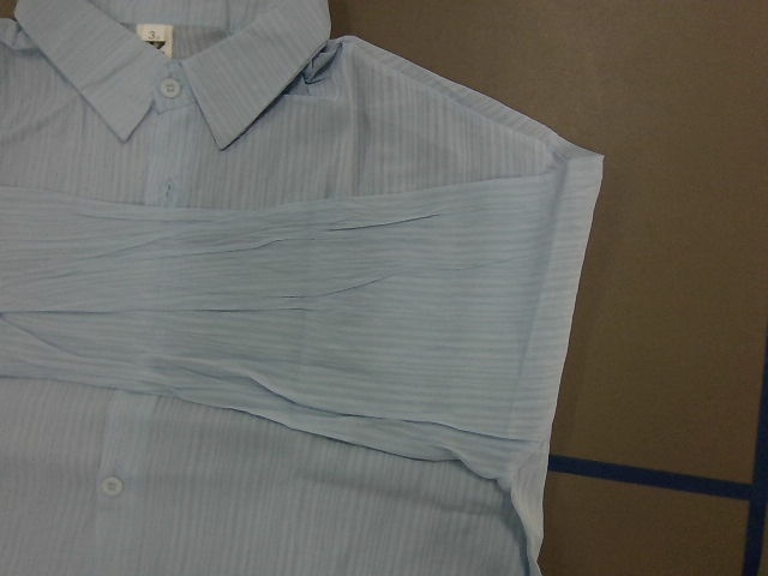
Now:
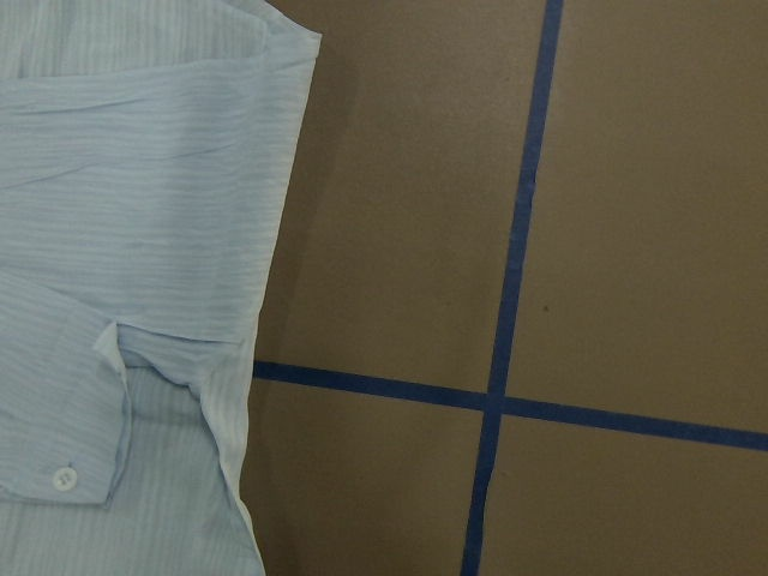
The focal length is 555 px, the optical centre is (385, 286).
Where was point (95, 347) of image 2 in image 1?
[404, 443]
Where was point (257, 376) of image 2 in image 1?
[549, 469]
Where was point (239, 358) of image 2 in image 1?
[541, 455]
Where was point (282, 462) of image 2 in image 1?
[576, 551]
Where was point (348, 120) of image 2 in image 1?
[625, 231]
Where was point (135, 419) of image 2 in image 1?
[437, 508]
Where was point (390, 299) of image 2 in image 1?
[671, 398]
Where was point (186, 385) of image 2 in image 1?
[494, 479]
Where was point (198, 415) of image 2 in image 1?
[501, 506]
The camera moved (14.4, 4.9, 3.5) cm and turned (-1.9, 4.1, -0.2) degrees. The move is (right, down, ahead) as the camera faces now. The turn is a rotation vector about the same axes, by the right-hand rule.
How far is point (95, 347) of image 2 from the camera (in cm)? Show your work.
Match in image 1: (404, 443)
Lens distortion: small
Corrected for the turn = (404, 443) rotated by (1.9, -4.1, 0.2) degrees = (364, 423)
Disparity in x = 364 - 95 = 269 px
Pixels from centre = 364 - 385 = -21 px
Depth = (focal length · move right - pixels from centre · move ahead) / disparity = (555 · 14.4 - (-21) · 3.5) / 269 = (7992 - (-73.5)) / 269 = 8065.5 / 269 = 30.0 cm
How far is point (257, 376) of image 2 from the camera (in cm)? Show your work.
Match in image 1: (549, 469)
Lens distortion: small
Corrected for the turn = (549, 469) rotated by (1.9, -4.1, 0.2) degrees = (505, 446)
Disparity in x = 505 - 257 = 248 px
Pixels from centre = 505 - 385 = 120 px
Depth = (focal length · move right - pixels from centre · move ahead) / disparity = (555 · 14.4 - 120 · 3.5) / 248 = (7992 - 420) / 248 = 7572 / 248 = 30.5 cm
